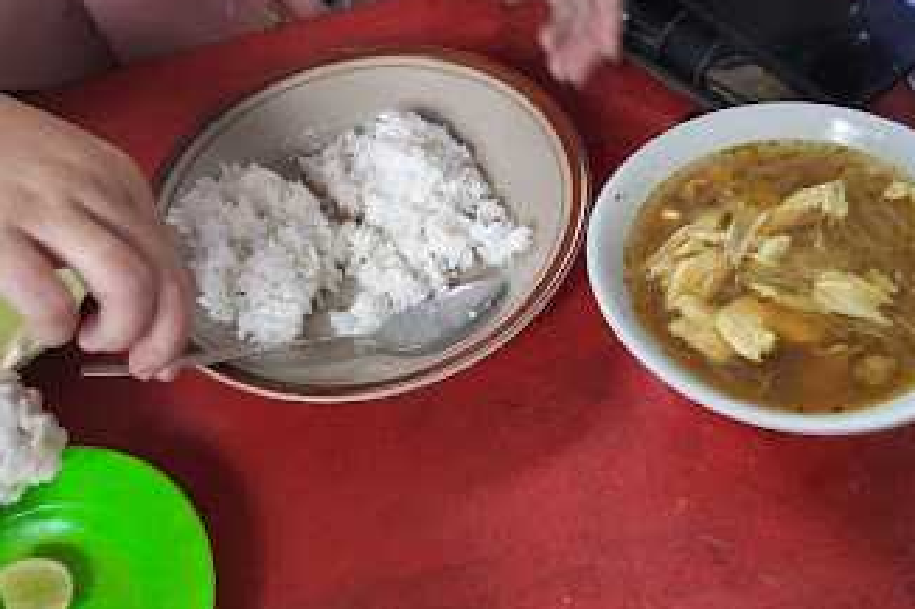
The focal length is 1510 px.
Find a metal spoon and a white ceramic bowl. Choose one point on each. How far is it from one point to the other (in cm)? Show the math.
Metal spoon: pixel (388, 338), depth: about 62.8 cm
White ceramic bowl: pixel (846, 133), depth: about 61.1 cm
Difference across the image: about 20.4 cm
Depth difference = 62.8 - 61.1 = 1.7 cm
Distance = sqrt(difference across the image^2 + depth difference^2) = sqrt(20.4^2 + 1.7^2) = 20.5 cm
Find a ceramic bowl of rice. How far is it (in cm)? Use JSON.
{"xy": [374, 217], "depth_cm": 66.6}
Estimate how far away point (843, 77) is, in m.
0.639
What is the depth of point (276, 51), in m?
0.747
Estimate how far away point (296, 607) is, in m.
0.564
